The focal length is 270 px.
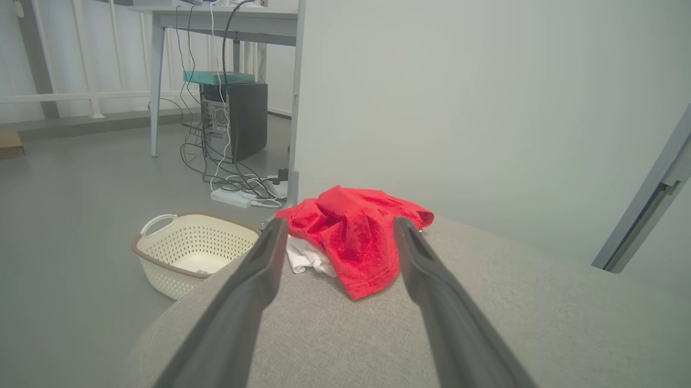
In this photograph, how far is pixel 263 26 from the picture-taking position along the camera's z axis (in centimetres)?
97.2

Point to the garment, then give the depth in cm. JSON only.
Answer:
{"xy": [357, 236], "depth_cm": 30.9}

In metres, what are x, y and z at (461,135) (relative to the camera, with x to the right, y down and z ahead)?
(0.316, -0.142, 0.725)

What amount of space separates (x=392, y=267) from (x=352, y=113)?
63.4 cm

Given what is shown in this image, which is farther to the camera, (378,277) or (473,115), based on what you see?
(473,115)

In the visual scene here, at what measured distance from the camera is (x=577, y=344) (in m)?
0.26

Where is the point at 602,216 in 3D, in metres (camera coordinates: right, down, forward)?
(0.624, 0.069, 0.625)

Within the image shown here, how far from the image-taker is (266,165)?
6.192ft

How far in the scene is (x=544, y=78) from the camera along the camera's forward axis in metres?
0.60

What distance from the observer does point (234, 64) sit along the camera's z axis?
186.5 cm

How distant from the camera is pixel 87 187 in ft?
3.75

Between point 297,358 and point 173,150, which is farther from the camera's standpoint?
point 173,150

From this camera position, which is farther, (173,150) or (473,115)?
(173,150)

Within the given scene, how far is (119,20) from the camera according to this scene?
5.547 feet

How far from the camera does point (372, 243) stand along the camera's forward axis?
0.32 metres

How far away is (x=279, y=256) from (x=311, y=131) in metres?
0.88

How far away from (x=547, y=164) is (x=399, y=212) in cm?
50.5

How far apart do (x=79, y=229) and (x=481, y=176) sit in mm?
1306
